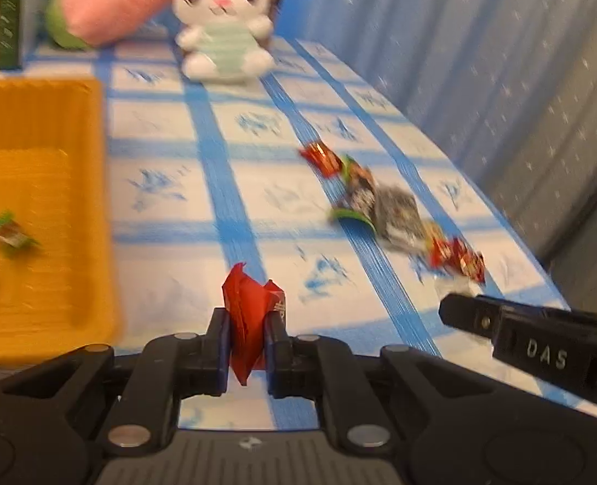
Compared with the spot at <563, 402>, the spot at <133, 9> is farther from the lens by 0.17 metres.
Compared with the spot at <407, 205>, the spot at <487, 202> is farther from the lens by 0.11 metres.
Compared with the spot at <153, 237>, the spot at <179, 10> is farther from the lens by 0.15 metres.
The photo places the spot at <240, 92> at a depth of 0.50 metres.
From the spot at <407, 205> to the spot at <179, 10> it is 0.37 metres.
The vector from the spot at <153, 237> to the spot at <133, 9> has a length of 0.39 metres.
